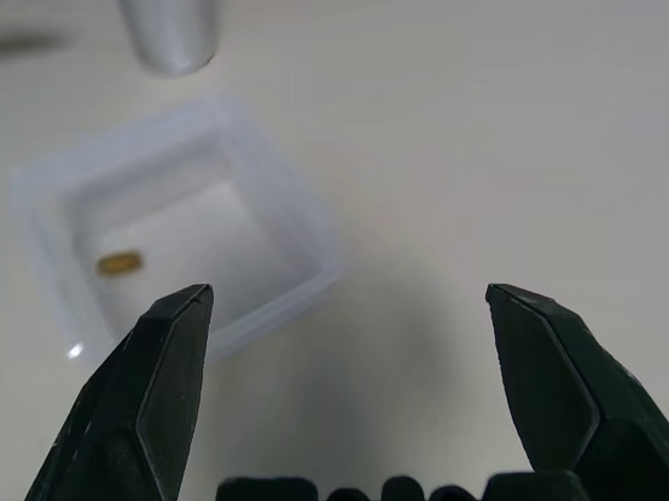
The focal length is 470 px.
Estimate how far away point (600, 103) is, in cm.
29.1
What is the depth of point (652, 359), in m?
0.19
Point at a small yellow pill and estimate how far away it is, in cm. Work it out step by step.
Pixel: (120, 262)
Endpoints: (97, 268), (142, 258)
Size in pixels = sqrt((142 - 97)^2 + (268 - 258)^2) = 46 px
Physical size: about 2.2 cm
Depth = focal length * physical size / size in pixels = 470 * 2.2 / 46 = 22.5 cm
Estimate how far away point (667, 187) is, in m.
0.25
